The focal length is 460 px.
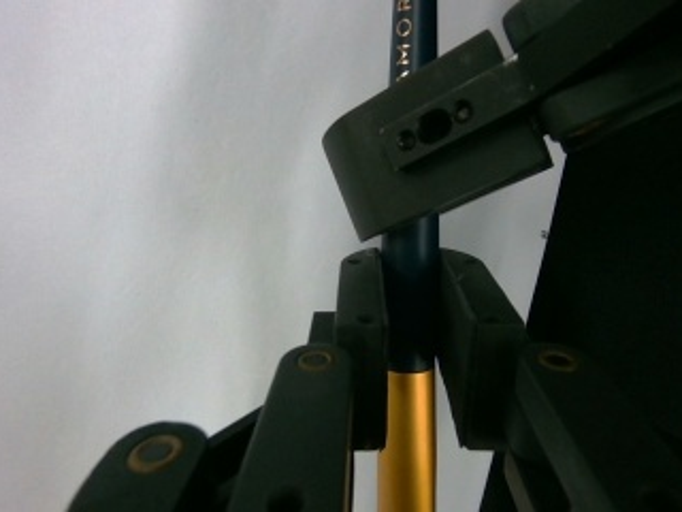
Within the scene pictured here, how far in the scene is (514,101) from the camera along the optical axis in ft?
0.239

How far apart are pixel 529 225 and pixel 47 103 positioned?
17.2 centimetres

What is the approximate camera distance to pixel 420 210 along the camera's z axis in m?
0.089

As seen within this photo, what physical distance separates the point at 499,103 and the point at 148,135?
0.117 metres

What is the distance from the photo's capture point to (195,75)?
0.152 m

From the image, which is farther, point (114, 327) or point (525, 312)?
point (525, 312)

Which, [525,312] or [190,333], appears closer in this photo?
[190,333]

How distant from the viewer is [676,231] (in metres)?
0.194

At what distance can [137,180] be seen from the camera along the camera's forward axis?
0.496 ft

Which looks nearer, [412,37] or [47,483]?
[412,37]

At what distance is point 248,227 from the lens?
16.0cm

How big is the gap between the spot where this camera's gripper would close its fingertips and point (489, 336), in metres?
0.044

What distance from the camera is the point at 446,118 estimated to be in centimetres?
8.0

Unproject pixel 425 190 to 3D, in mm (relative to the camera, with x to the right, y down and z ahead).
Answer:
(16, -12, 87)

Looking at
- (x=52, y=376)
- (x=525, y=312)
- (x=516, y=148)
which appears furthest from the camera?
(x=525, y=312)

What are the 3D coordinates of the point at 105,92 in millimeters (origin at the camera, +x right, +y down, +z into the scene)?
(-73, -51, 147)

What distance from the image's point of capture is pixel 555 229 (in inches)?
7.19

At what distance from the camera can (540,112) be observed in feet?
0.242

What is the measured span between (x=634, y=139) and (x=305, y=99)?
0.452ft

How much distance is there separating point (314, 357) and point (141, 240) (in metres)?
0.106

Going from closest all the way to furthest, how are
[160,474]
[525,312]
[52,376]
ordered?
[160,474] < [52,376] < [525,312]

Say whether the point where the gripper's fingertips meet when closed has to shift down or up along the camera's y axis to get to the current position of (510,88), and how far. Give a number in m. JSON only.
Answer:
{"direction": "up", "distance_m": 0.034}

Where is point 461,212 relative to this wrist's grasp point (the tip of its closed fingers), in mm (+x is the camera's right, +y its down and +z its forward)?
(29, -23, 64)

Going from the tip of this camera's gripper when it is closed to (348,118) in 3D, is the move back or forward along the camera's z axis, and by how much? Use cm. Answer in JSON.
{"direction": "back", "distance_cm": 1.9}

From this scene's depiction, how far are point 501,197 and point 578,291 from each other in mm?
53

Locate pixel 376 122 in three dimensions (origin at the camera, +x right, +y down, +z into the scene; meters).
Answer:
(0.007, -0.026, 0.089)

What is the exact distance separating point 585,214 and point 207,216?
14.8 centimetres
